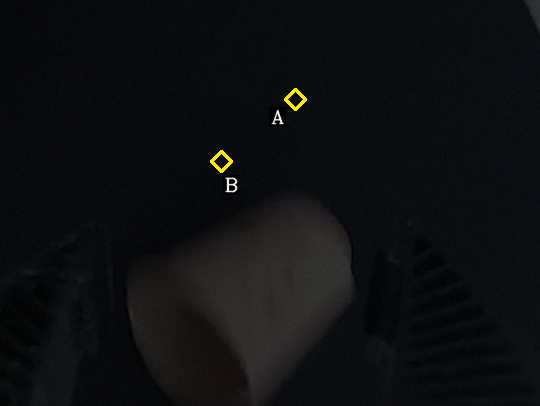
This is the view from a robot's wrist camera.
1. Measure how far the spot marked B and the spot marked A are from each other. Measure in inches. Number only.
2.2
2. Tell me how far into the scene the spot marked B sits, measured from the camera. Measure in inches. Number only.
15.0
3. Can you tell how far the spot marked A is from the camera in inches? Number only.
16.0
